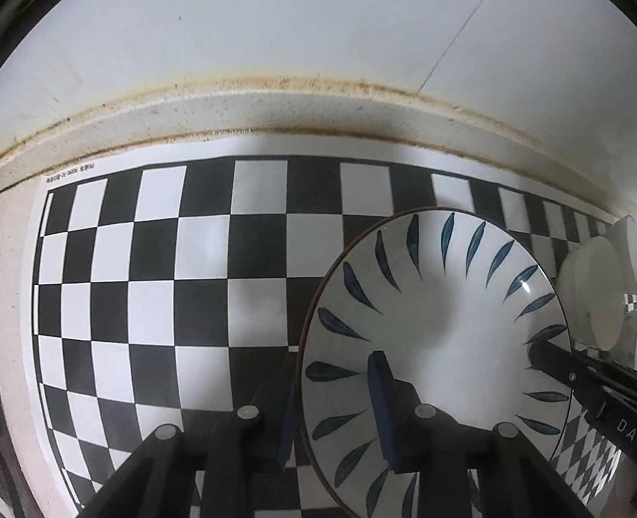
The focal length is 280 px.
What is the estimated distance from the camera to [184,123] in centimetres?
18.7

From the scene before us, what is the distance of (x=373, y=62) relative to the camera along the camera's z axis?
152 mm

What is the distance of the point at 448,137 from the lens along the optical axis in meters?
0.212

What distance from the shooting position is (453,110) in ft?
0.621

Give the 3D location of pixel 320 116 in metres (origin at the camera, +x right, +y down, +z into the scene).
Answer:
(0.000, -0.112, 0.197)

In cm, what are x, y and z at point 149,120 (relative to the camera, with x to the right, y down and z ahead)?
(-13.8, -11.6, 17.5)

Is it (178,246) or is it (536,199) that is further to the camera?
(536,199)

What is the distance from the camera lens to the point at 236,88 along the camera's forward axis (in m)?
0.170

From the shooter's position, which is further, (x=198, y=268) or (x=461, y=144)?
(x=461, y=144)

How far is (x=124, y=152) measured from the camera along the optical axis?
0.196 meters

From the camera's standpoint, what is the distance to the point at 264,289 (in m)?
0.188

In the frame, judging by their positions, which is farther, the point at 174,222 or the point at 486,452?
the point at 174,222

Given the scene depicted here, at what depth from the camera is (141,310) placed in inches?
6.81

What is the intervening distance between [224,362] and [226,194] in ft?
0.398

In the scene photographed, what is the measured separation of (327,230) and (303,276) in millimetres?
38

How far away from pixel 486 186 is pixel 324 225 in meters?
0.172

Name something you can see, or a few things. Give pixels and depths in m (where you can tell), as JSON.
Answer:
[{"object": "counter", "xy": [287, 110], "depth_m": 0.190}, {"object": "plate", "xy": [441, 341]}, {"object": "checkered mat", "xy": [160, 305], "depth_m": 0.176}]

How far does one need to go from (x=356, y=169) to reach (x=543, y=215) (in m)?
0.232
